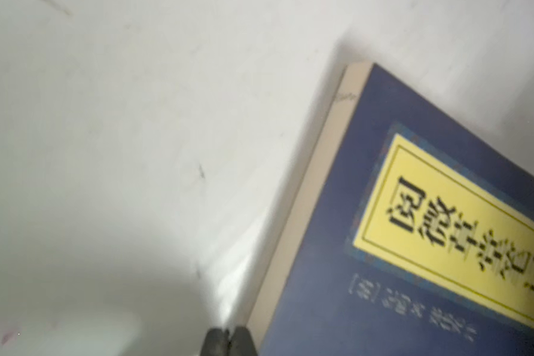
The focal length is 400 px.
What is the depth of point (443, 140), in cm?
11.1
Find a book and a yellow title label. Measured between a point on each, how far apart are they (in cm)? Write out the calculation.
Book: at (435, 270), depth: about 11.1 cm
Yellow title label: at (438, 228), depth: about 11.1 cm
Difference in the image plane: about 1.1 cm
Depth difference = 11.1 - 11.1 = 0.0 cm
Distance = sqrt(difference in the image plane^2 + depth difference^2) = sqrt(1.1^2 + 0.0^2) = 1.1 cm
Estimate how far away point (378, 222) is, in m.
0.103
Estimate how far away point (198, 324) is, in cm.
10.3
